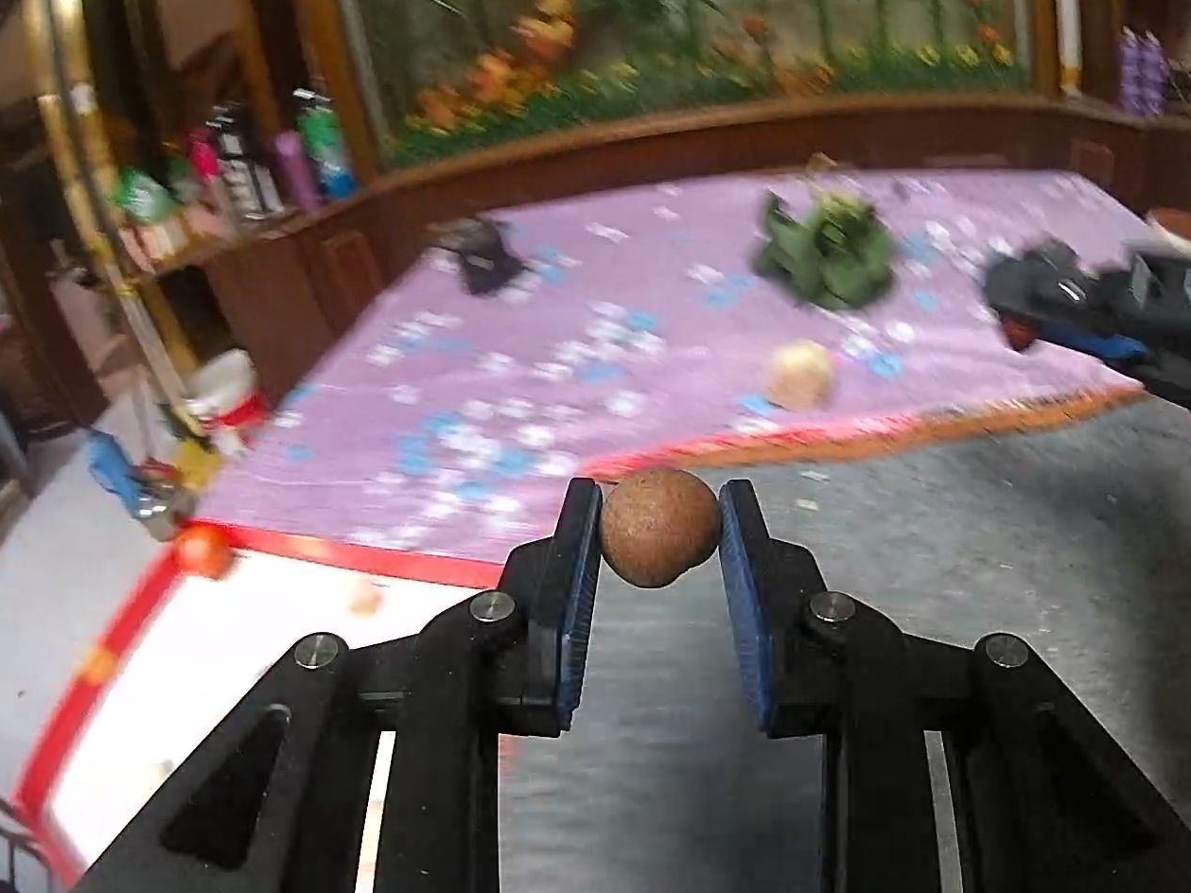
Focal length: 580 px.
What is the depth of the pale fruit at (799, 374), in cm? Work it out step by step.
Physical span ≈ 4.1 cm
Edge pixels: (799, 341), (799, 411)
Span in pixels = 411 − 341 = 70 px
Depth = focal length × physical span / span in pixels = 580 × 4.1 / 70 = 34.0 cm
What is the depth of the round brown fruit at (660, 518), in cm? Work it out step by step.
Physical span ≈ 2.3 cm
Edge pixels: (660, 470), (660, 587)
Span in pixels = 587 − 470 = 117 px
Depth = focal length × physical span / span in pixels = 580 × 2.3 / 117 = 11.4 cm
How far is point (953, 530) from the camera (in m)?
0.24
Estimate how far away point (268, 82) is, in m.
1.20
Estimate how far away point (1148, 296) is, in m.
0.10
